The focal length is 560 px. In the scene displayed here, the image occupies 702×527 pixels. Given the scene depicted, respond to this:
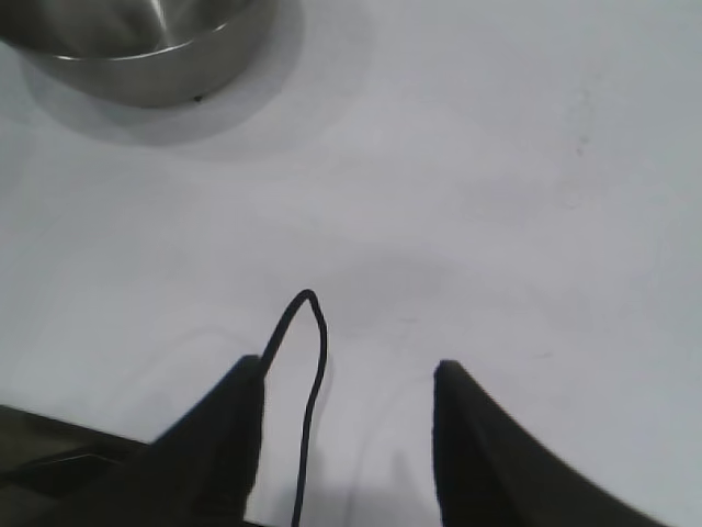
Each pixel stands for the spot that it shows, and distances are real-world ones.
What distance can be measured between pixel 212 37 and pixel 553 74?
223 mm

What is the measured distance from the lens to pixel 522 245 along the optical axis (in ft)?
1.060

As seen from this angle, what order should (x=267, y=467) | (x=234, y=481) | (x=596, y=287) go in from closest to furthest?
(x=234, y=481) < (x=267, y=467) < (x=596, y=287)

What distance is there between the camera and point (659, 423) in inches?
11.19

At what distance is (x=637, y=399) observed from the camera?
289 millimetres

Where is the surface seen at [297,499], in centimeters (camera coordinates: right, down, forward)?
(-2.6, 11.5, 26.3)

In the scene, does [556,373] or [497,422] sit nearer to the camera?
[497,422]

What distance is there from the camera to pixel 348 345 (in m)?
0.295

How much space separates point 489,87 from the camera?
1.219ft

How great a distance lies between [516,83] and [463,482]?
32.7cm

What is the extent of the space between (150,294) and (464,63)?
24.8 cm

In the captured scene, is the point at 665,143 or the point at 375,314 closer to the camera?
the point at 375,314

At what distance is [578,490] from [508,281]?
24.4 cm

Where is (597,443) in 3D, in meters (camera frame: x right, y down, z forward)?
(0.119, 0.094, 0.279)

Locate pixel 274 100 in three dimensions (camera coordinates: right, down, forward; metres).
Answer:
(-0.051, -0.097, 0.361)

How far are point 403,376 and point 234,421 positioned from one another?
0.206m

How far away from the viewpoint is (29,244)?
31.3 cm

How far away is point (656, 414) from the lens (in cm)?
28.6

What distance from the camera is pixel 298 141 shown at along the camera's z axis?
0.348m

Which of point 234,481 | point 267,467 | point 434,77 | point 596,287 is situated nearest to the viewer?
point 234,481

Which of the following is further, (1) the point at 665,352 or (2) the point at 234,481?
(1) the point at 665,352

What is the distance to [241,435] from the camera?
9.7cm

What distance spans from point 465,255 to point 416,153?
0.073 m
